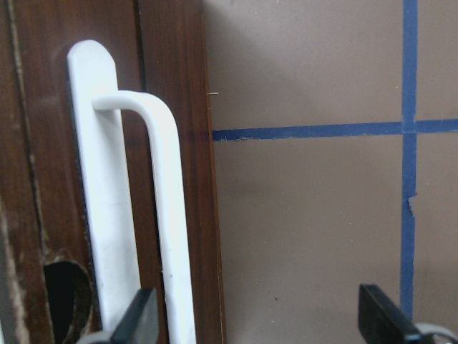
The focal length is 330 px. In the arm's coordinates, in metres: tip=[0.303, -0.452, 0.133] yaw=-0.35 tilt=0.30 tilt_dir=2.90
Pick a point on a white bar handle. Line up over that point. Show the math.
White bar handle: at (97, 98)
Spot straight below the gripper: (289, 220)
Gap right in the picture ≈ -0.059 m
Gap up in the picture ≈ 0.092 m
Picture right, in the arm's axes = (cos(yaw), sin(yaw)) = (cos(-0.35), sin(-0.35)) = (0.939, -0.343)
Picture up, in the arm's axes = (-sin(yaw), cos(yaw)) = (0.343, 0.939)
Move = gap right × picture right + gap up × picture up = -0.059 × (0.939, -0.343) + 0.092 × (0.343, 0.939) = (-0.024, 0.107) m
Goal = tip + move = (0.303, -0.452) + (-0.024, 0.107) = (0.279, -0.345) m
Distance to move = √((-0.024)² + 0.107²) = 0.110 m
Lined up already (within 0.02 m)? 0.110 ≥ 0.02, so no
